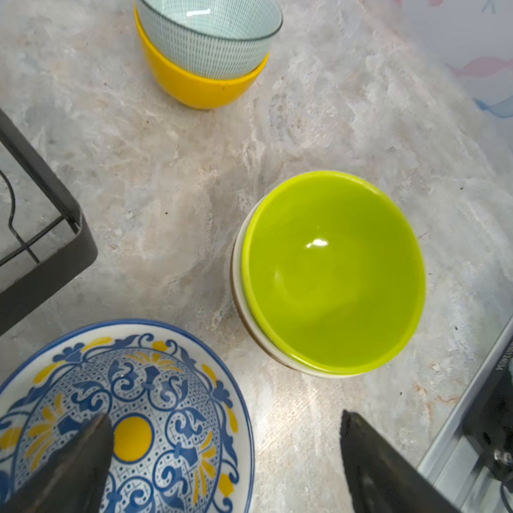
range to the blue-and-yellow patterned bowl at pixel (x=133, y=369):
0.159 meters.
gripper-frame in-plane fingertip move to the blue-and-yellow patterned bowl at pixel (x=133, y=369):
Left: 0.053 meters / down: 0.034 meters.
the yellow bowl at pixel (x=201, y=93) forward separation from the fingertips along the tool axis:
0.194 meters.
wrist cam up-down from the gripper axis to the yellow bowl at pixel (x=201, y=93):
Up: 0.096 meters.
